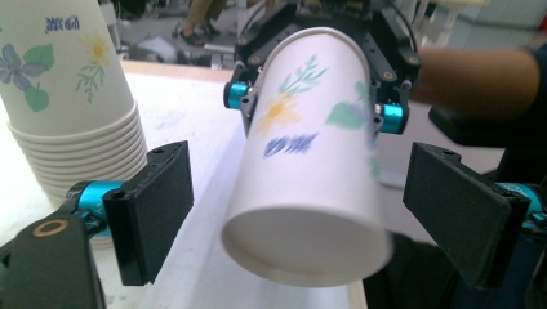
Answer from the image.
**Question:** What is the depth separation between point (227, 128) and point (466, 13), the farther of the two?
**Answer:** around 131.9 inches

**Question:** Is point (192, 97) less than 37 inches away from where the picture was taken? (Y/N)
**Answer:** Y

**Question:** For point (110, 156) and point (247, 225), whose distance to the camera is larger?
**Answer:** point (110, 156)

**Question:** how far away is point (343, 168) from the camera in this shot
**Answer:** around 3.6 inches

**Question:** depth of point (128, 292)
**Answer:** around 7.5 inches

